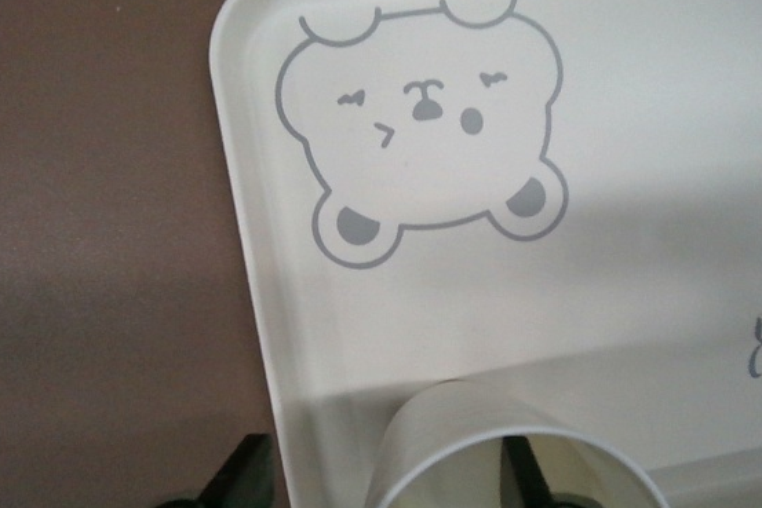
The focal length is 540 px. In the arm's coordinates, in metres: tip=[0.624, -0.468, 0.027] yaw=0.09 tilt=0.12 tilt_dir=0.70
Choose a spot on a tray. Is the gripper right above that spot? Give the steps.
Tray: pixel (547, 171)
Going straight down, the gripper lands at: (385, 471)
Gap right in the image: about 0.062 m
Gap up in the image: about 0.098 m
Image right, in the arm's axes = (cos(yaw), sin(yaw)) = (cos(0.09), sin(0.09)) = (0.996, 0.090)
Image up, in the arm's axes = (-sin(yaw), cos(yaw)) = (-0.090, 0.996)
Move = gap right * image right + gap up * image up = 0.062 * (0.996, 0.090) + 0.098 * (-0.090, 0.996) = (0.053, 0.103) m
New position = tip + move = (0.624, -0.468) + (0.053, 0.103) = (0.677, -0.365) m
Length of the move = sqrt(0.053^2 + 0.103^2) = 0.116 m
Lined up (within 0.02 m)? 0.116 >= 0.02, so no
